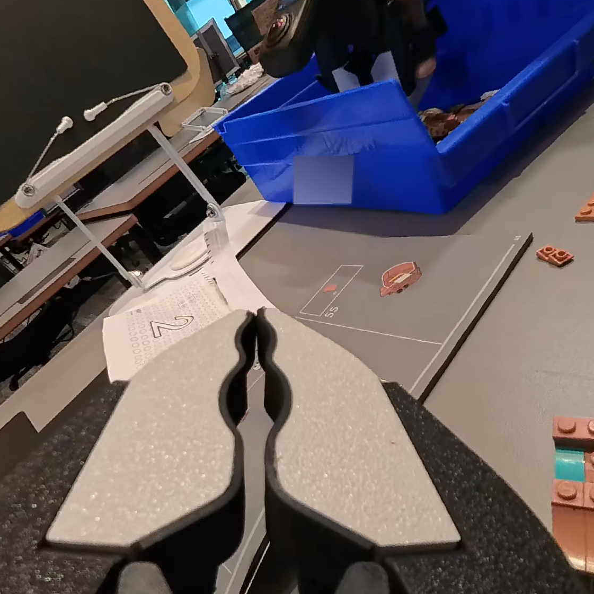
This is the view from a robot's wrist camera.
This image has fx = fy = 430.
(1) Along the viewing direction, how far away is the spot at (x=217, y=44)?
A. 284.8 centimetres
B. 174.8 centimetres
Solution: A.
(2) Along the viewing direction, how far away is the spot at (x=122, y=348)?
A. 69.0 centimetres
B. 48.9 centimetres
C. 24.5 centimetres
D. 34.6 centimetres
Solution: D.
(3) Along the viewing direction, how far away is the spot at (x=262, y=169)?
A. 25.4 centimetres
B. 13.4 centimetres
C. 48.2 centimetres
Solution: C.
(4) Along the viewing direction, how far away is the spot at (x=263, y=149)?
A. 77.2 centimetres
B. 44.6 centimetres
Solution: B.
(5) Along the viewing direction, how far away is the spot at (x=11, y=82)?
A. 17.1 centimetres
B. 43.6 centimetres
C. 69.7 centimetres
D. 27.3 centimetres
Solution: B.
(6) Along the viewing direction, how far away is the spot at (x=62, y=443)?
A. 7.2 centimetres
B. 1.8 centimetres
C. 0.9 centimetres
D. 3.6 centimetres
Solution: A.
